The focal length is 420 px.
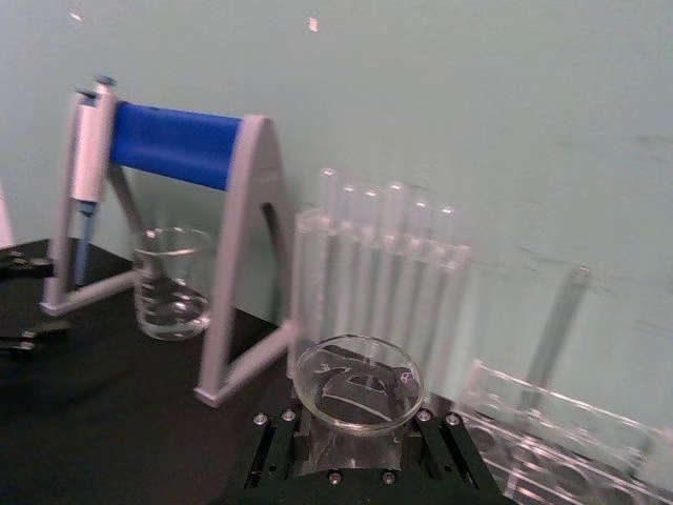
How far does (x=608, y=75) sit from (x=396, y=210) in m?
0.18

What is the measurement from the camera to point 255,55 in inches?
17.69

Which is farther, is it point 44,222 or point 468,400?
point 44,222

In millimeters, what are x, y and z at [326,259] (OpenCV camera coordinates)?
(-7, 7, 414)

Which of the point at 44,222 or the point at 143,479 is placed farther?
the point at 44,222

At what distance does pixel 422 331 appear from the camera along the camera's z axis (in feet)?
1.42

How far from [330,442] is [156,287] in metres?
0.39

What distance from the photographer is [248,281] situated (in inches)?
21.90

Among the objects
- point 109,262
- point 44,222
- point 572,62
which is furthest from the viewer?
point 44,222

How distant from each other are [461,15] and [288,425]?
0.34 m

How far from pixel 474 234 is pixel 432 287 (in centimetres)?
7.0

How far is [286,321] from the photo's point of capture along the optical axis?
515mm

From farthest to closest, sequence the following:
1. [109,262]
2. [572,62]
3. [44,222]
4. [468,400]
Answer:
[44,222]
[109,262]
[468,400]
[572,62]

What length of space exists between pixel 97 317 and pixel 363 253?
1.160 ft

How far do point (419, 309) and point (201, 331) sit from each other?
0.27m

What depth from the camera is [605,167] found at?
30.9 centimetres

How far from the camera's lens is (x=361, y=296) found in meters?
0.46

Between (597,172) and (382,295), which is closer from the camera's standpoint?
(597,172)

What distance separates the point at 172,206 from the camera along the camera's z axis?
0.61 meters

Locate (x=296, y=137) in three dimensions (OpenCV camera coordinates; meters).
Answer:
(-0.041, -0.126, 0.451)

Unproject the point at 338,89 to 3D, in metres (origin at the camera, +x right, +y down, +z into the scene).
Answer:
(0.004, -0.161, 0.408)

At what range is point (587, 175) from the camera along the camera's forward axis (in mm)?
316

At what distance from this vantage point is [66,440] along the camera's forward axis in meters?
0.35
